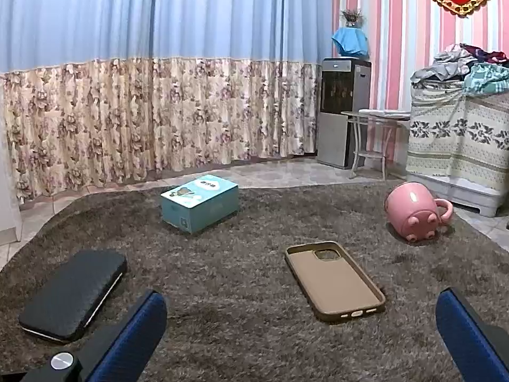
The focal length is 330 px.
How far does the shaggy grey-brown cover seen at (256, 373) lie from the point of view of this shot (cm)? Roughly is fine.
23 cm

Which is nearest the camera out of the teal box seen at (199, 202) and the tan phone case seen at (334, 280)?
the tan phone case

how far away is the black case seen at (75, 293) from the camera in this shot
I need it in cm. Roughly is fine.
28 cm

